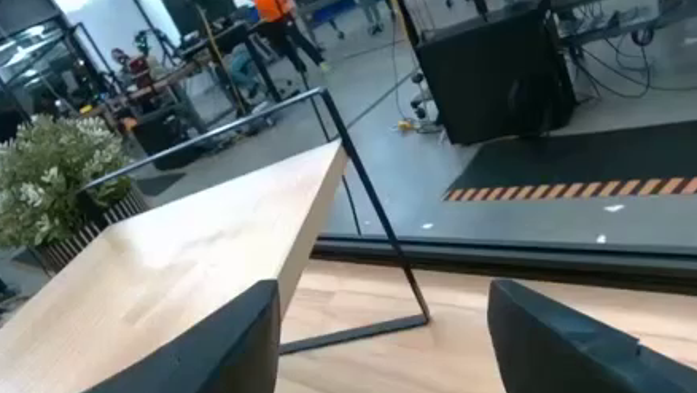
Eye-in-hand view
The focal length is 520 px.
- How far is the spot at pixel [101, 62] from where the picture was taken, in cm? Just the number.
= 480.4
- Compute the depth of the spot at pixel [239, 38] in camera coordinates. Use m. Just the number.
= 5.128
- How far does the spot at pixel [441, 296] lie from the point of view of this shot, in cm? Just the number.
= 38.7
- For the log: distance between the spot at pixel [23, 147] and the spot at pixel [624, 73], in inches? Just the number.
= 112.9
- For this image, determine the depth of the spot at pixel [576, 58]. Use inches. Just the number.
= 105.7
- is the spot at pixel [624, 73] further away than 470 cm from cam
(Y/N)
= N
